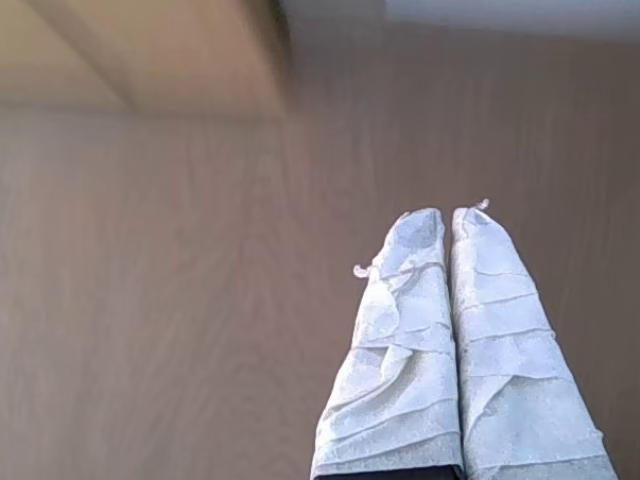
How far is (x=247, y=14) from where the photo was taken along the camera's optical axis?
0.53m

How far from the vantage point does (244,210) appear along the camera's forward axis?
710 mm

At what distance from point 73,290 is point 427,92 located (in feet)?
1.35

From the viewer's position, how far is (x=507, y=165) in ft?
2.25

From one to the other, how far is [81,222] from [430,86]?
38.5cm

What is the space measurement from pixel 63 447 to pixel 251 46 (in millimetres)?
424

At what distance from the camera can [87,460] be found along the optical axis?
2.227ft

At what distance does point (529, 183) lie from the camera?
679mm

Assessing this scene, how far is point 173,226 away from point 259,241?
90mm

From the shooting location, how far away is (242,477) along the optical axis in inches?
25.87

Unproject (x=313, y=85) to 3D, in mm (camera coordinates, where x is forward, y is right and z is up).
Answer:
(730, -5, 160)

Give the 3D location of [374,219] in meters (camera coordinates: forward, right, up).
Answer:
(0.692, 0.055, 0.020)

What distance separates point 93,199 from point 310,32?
0.28 meters

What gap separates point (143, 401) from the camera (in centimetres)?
68.3

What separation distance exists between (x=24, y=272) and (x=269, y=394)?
282 millimetres

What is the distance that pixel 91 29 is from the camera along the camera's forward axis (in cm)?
57.0

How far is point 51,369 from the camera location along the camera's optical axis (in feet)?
2.30

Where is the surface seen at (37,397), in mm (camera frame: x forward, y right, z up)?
(697, -278, -157)
